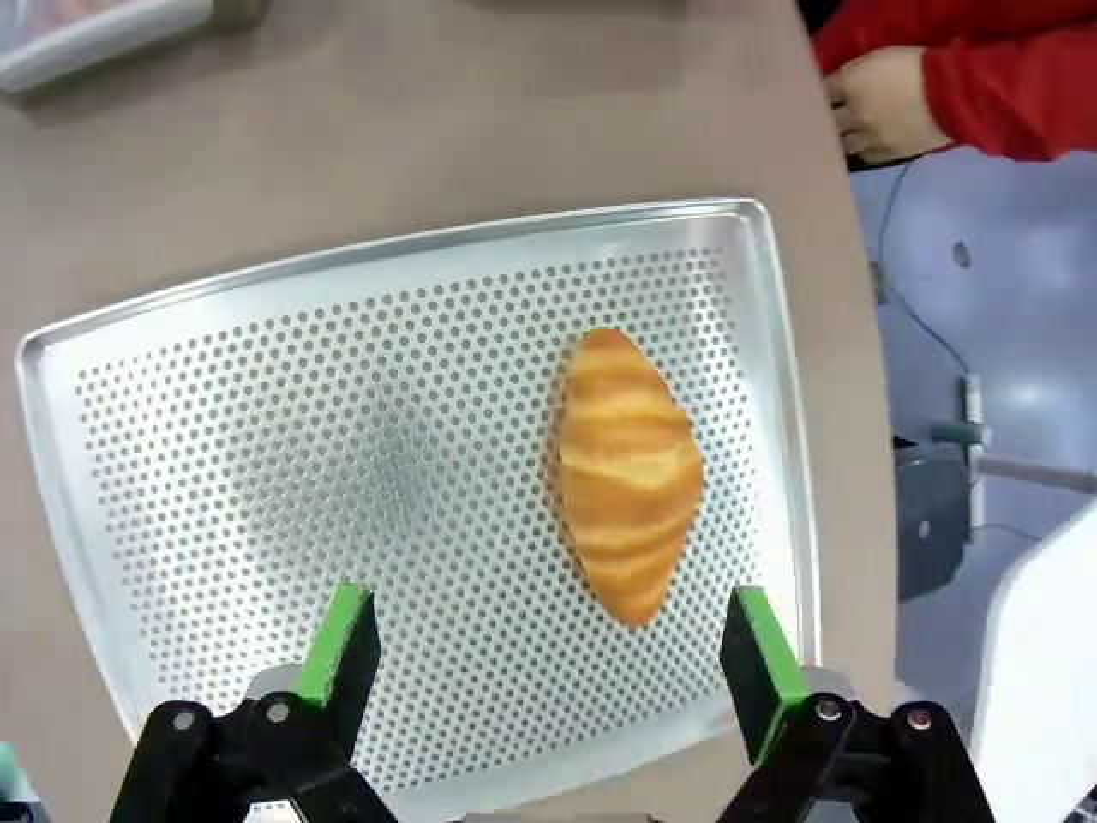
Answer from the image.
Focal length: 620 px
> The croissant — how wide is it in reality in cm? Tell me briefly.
Maybe 6.6 cm.
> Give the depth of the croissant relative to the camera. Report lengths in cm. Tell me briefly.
It's 26.8 cm away.
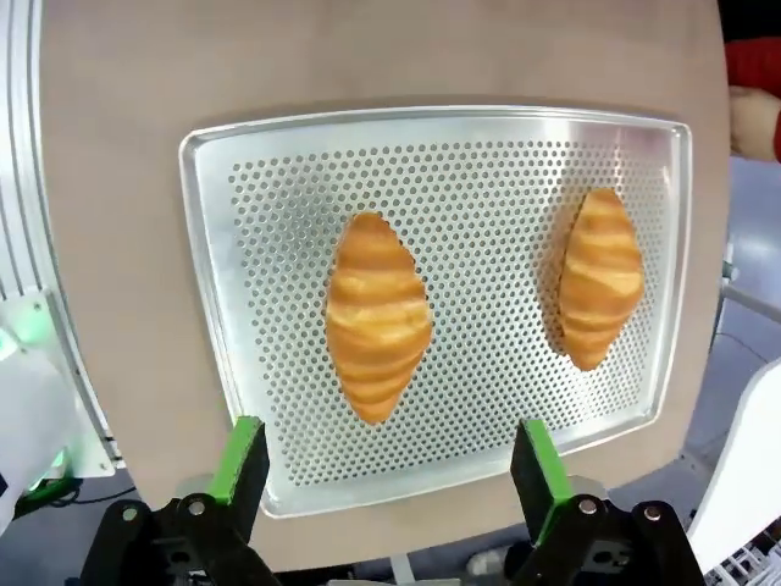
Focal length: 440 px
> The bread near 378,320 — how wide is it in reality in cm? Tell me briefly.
Maybe 6.5 cm.
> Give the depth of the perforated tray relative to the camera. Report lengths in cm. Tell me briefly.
It's 29.8 cm away.
